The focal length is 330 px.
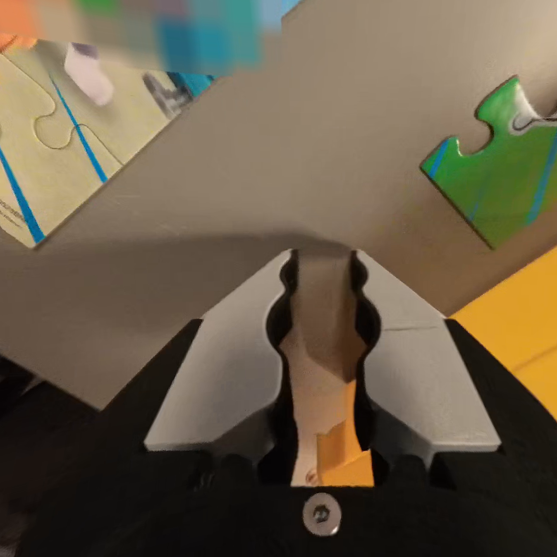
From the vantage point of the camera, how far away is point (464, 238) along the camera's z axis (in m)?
0.147

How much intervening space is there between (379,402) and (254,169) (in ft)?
0.336

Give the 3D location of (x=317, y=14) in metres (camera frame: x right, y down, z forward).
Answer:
(0.014, -0.086, 0.109)

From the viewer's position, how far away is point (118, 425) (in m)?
0.072

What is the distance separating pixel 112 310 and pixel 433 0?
0.605 feet

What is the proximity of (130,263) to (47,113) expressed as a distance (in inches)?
2.43

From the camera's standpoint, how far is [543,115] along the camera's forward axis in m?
0.118

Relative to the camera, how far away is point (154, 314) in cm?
17.8

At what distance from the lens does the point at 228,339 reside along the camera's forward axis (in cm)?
9.1

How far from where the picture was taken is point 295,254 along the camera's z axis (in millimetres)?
128

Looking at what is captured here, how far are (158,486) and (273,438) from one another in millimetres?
24

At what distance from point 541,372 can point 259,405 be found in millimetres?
111

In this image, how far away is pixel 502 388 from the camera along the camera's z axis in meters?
0.067

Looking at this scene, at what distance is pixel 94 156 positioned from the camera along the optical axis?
138 mm

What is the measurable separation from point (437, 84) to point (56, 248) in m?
0.170

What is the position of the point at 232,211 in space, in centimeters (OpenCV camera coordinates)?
(-1.8, -2.8, 14.7)

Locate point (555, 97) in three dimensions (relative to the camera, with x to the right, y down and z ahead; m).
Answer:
(0.106, -0.069, 0.114)

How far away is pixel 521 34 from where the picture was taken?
10.5 centimetres
